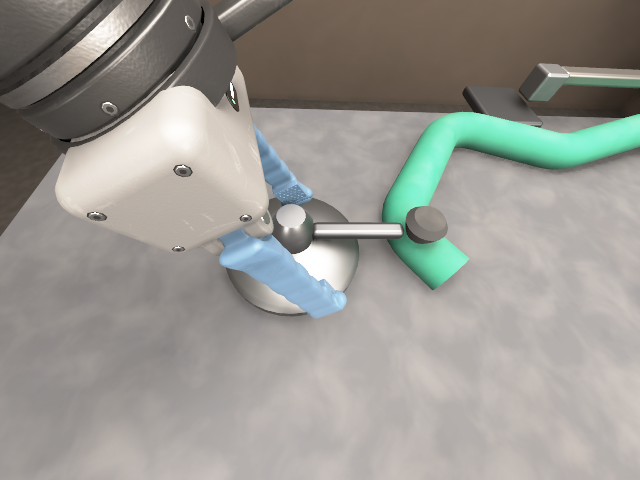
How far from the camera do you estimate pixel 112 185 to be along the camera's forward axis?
2.38 inches

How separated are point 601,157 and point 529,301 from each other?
322 millimetres

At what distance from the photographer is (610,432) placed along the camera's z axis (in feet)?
0.699

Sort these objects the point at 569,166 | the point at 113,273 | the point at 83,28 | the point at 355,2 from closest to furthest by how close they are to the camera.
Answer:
the point at 83,28 < the point at 113,273 < the point at 569,166 < the point at 355,2

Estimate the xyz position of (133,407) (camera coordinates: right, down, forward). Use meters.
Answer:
(-0.159, 0.143, 0.202)

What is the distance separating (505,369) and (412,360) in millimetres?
93

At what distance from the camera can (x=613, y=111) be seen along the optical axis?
6.819 feet

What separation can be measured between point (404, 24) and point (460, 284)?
191.8 cm

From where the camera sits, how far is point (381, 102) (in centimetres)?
192.8

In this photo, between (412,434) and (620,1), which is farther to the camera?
(620,1)

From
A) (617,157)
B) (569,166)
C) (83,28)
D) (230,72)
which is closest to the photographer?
(83,28)

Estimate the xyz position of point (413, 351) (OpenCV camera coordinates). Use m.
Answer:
(0.094, 0.112, 0.238)

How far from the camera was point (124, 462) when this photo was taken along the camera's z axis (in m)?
0.184

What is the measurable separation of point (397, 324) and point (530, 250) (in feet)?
0.707

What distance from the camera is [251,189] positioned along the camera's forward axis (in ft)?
0.257

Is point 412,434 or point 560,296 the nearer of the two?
point 412,434

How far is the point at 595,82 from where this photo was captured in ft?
1.292

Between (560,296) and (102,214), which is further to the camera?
(560,296)

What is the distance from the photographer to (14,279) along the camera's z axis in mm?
250

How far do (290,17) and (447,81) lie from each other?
122.6cm

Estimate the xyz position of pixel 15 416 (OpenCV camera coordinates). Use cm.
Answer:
(-25.0, 14.5, 19.4)

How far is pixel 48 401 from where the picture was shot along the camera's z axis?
200 mm

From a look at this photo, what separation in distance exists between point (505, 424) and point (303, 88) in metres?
2.091
